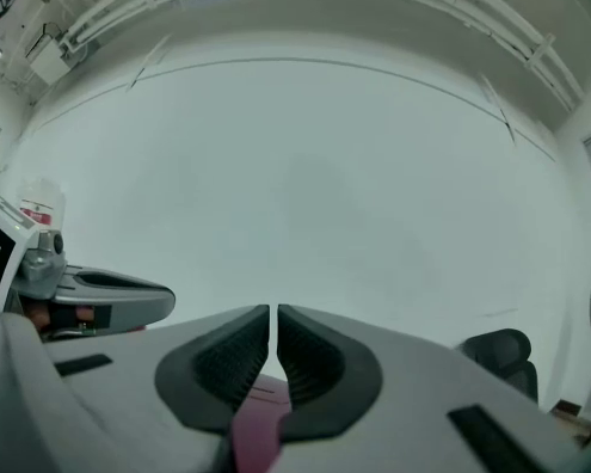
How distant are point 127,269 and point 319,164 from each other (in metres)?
0.81

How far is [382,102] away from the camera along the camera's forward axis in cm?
64.2

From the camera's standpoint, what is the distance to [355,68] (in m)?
0.68

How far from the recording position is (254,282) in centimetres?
52.2

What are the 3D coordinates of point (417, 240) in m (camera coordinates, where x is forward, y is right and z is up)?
(0.551, 0.403, -0.022)

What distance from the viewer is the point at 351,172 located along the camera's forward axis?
58.3 centimetres

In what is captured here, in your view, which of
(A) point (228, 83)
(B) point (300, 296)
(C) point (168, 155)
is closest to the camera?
(B) point (300, 296)

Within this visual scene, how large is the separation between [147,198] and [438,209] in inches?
43.14

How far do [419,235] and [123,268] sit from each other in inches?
42.13

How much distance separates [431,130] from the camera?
62.5cm

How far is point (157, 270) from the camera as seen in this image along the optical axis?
0.51 metres

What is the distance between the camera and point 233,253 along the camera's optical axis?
53.3cm

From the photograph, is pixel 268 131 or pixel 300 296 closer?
pixel 300 296

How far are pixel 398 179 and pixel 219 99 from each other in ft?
2.70

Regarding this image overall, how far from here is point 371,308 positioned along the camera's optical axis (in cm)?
51.7

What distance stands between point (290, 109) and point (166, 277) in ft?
2.60

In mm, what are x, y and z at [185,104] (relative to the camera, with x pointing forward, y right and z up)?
(623, -517, 627)

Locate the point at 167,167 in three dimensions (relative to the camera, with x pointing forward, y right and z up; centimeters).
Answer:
(57.1, -50.5, 26.5)

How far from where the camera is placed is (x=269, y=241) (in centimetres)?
54.2

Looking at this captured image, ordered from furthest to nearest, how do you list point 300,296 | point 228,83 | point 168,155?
point 228,83 > point 168,155 > point 300,296

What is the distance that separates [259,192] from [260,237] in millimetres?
146

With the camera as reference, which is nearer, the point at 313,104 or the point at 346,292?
the point at 346,292

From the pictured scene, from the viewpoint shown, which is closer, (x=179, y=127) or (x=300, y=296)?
(x=300, y=296)
